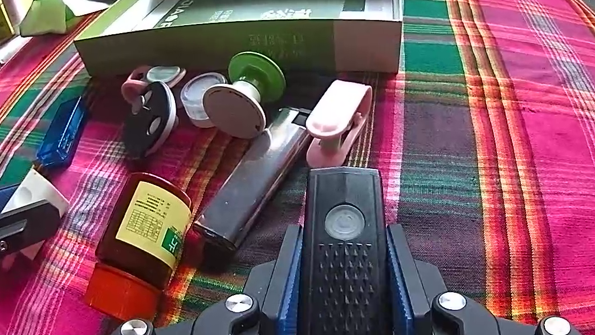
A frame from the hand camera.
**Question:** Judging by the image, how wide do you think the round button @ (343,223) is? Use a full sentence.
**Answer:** The round button @ (343,223) measures 13 mm across.

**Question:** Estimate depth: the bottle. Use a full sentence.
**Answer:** The scene depth at the bottle is 103 mm.

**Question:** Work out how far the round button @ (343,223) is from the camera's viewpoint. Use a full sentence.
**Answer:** The scene depth at the round button @ (343,223) is 110 mm.

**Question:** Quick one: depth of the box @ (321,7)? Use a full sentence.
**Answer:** Seen from the camera, the box @ (321,7) lies at a depth of 263 mm.

